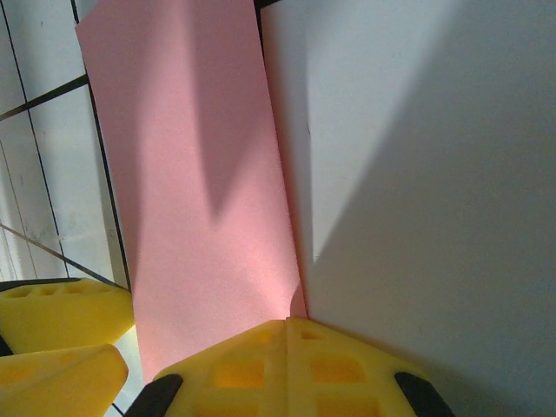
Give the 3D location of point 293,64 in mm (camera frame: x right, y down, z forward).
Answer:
(3, -32, 74)

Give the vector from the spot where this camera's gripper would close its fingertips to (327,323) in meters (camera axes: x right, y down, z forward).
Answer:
(0.010, -0.007, -0.008)

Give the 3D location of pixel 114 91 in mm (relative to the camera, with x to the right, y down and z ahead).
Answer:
(-62, -46, 130)

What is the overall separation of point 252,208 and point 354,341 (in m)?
0.042

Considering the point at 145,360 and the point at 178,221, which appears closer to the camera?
the point at 178,221

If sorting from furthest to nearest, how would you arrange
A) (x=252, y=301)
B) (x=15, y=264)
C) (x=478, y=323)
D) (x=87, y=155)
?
(x=15, y=264) > (x=87, y=155) > (x=252, y=301) > (x=478, y=323)

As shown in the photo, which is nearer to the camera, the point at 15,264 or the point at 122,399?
the point at 122,399

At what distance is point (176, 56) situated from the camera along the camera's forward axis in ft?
0.327

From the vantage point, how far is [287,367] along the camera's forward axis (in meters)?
0.066

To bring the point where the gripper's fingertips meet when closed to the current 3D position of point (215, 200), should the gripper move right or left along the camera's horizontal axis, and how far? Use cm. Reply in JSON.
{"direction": "left", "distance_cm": 2.1}

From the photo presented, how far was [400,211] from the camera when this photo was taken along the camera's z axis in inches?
2.59

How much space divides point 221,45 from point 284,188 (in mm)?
40

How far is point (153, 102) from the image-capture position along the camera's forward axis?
114 millimetres

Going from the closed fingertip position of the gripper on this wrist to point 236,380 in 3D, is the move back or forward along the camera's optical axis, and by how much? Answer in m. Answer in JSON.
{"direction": "back", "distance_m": 0.020}

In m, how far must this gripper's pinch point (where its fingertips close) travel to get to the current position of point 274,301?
0.010

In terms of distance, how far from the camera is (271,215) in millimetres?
89

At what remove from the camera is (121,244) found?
0.526 feet

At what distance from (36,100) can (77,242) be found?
0.086 metres

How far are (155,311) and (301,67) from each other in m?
0.121

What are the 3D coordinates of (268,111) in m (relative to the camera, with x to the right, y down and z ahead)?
(-0.002, -0.024, 0.082)

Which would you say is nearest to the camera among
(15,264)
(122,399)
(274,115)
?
(274,115)

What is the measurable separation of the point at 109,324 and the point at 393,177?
15.2 cm

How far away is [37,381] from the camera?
0.314ft

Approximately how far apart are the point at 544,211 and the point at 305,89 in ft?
0.160

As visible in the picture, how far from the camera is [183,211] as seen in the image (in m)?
0.116

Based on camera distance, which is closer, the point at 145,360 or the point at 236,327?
the point at 236,327

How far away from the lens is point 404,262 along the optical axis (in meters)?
0.068
